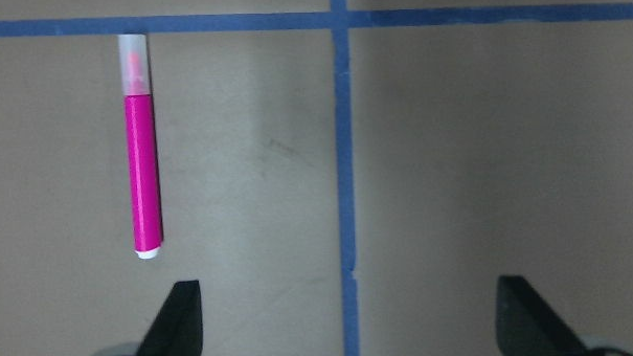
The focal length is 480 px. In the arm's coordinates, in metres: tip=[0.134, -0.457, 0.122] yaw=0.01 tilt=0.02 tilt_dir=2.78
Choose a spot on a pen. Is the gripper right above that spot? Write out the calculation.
Pen: at (141, 147)
Where the gripper would land: (333, 190)
Gap right in the image ≈ -0.112 m
Gap up in the image ≈ 0.027 m
Image right, in the arm's axes = (cos(yaw), sin(yaw)) = (cos(0.01), sin(0.01)) = (1.000, 0.010)
Image up, in the arm's axes = (-sin(yaw), cos(yaw)) = (-0.010, 1.000)
Move = gap right × image right + gap up × image up = -0.112 × (1.000, 0.010) + 0.027 × (-0.010, 1.000) = (-0.112, 0.026) m
Target = tip + move = (0.134, -0.457) + (-0.112, 0.026) = (0.022, -0.431) m
Length of the move = √((-0.112)² + 0.026²) = 0.115 m
Lined up (within 0.02 m)? 0.115 ≥ 0.02, so no
